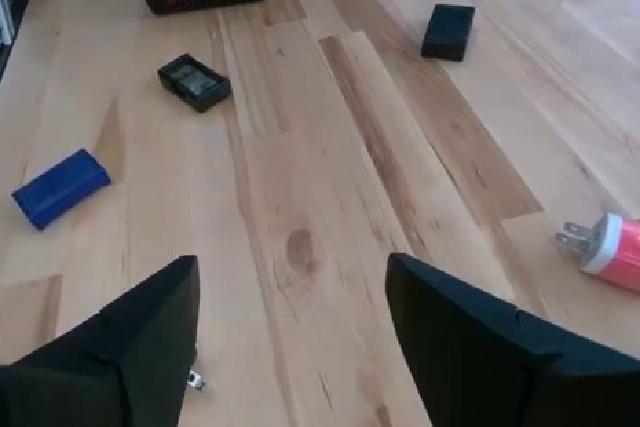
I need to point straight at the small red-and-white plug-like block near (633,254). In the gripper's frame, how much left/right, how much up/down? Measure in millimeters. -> In gripper coordinates, pointing the fingers straight at the small red-and-white plug-like block near (633,254) calls for a shift of 178 millimeters right and 51 millimeters down.
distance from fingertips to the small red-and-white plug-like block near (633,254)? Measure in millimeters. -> About 211 millimeters from the small red-and-white plug-like block near (633,254).
